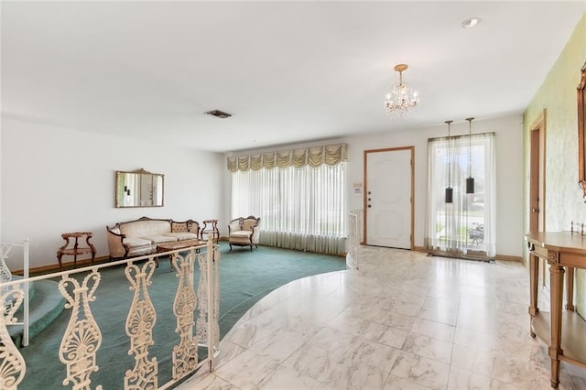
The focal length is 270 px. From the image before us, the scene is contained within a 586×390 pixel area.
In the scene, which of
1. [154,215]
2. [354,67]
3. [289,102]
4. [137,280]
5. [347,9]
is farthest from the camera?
[154,215]

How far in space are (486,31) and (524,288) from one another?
10.5 ft

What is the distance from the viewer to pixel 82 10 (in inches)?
81.0

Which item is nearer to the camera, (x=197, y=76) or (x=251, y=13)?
(x=251, y=13)

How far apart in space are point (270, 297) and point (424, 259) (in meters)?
3.13

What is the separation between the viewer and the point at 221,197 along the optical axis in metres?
8.80

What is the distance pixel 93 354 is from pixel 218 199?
734 cm

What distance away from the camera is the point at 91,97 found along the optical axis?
3.79m

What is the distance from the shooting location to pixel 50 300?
3379mm

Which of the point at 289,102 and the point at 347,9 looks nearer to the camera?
the point at 347,9

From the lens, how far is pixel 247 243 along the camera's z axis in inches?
271

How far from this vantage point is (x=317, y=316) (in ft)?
9.66

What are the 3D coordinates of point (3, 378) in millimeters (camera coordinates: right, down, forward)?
(-1377, 872, 1307)

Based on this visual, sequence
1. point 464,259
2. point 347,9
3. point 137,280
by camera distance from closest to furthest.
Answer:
point 137,280
point 347,9
point 464,259

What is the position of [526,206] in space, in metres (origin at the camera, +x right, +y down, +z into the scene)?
(3.85, 0.19, 4.52)

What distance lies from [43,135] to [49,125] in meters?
0.23

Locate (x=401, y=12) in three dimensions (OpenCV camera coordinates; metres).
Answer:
(0.82, -1.38, 2.08)

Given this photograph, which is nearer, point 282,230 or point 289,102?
point 289,102

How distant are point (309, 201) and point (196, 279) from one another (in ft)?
11.2

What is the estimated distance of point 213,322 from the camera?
218 cm

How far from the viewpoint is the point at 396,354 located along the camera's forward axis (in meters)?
2.21

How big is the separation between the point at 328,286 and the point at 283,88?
2781 millimetres

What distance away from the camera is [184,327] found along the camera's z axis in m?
2.01
